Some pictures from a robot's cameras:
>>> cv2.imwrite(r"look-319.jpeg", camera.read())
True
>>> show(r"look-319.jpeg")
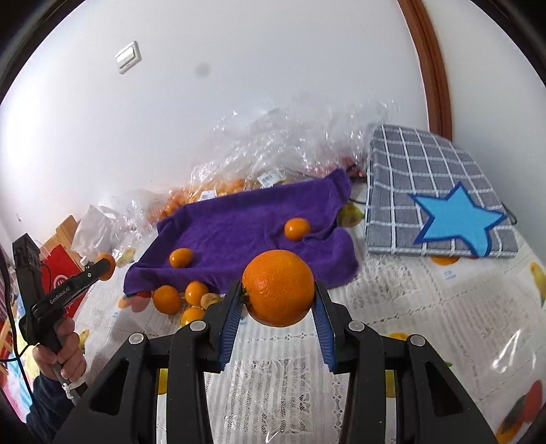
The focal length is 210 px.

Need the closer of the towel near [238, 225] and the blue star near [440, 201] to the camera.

The blue star

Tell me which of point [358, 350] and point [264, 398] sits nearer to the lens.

Point [358, 350]

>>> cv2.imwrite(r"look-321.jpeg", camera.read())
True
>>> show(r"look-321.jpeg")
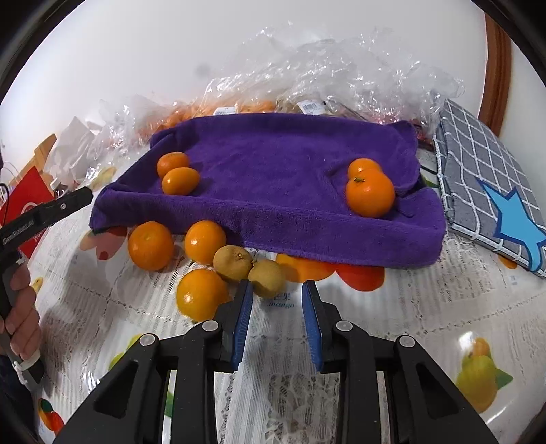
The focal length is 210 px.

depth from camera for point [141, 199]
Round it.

16 centimeters

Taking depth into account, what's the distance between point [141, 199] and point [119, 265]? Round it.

7 centimeters

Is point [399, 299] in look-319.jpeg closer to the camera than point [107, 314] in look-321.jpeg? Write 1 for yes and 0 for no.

0

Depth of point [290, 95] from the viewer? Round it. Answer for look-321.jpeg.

32 centimeters

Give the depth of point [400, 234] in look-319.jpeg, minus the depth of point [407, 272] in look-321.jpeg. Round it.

8 centimeters

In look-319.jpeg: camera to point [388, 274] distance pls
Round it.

21 centimeters

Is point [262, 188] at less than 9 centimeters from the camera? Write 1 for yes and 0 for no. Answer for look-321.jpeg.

0

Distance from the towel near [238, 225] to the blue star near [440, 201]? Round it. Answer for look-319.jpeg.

34 centimeters

